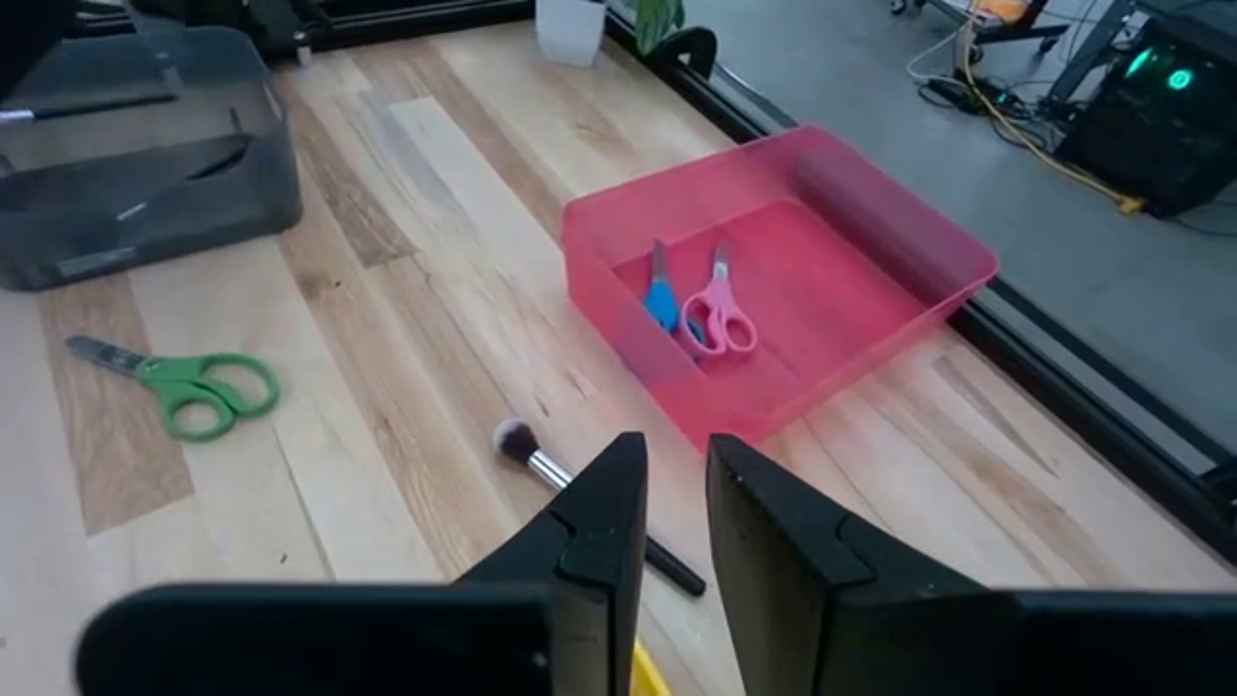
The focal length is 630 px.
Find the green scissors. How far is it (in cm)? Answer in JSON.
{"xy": [174, 377], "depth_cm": 35.2}
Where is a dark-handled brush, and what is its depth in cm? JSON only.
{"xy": [517, 445], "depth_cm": 34.9}
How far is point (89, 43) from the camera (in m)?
0.419
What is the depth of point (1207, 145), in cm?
216.6
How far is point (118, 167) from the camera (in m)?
0.458
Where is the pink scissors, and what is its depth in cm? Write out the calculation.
Pixel: (727, 325)
Opposite edges: (680, 315), (733, 296)
Size in pixels = sqrt((733 - 680)**2 + (315 - 296)**2) = 56 px
Real size ~ 4.1 cm
Distance from the camera = focal length * real size / size in pixels = 630 * 4.1 / 56 = 46.1 cm
